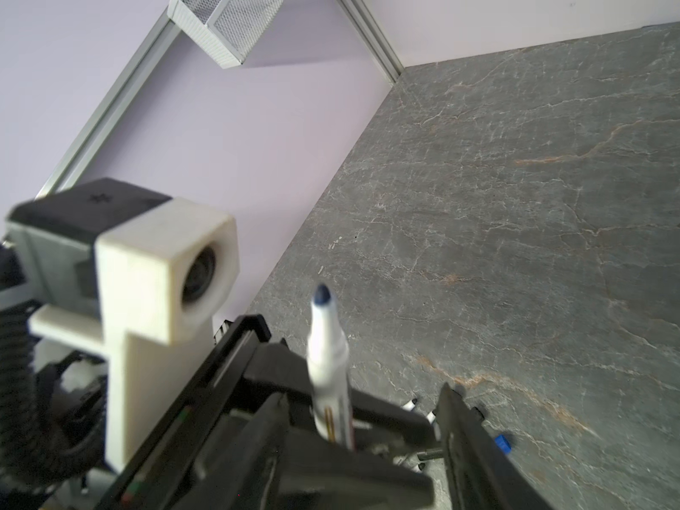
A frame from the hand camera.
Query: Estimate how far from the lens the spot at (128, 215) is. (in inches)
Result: About 3.4 in.
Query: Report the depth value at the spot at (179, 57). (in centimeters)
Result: About 51.9 cm.
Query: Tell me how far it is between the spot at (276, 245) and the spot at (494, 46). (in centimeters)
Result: About 57.6 cm.
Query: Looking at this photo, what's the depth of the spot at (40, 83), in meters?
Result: About 0.465 m.
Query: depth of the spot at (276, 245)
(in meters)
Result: About 0.706 m.
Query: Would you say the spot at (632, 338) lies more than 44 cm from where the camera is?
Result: Nope.
